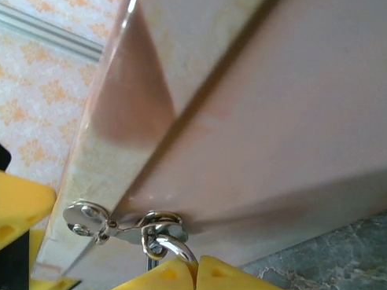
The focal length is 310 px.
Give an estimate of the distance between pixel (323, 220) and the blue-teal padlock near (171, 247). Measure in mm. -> Approximately 48 mm
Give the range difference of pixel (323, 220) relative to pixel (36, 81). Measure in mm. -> Approximately -581 mm
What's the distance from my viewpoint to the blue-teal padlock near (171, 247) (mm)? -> Approximately 95 mm
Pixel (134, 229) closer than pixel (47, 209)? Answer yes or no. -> Yes
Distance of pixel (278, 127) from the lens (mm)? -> Approximately 58 mm
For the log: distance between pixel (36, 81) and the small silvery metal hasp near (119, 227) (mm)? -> Approximately 678 mm
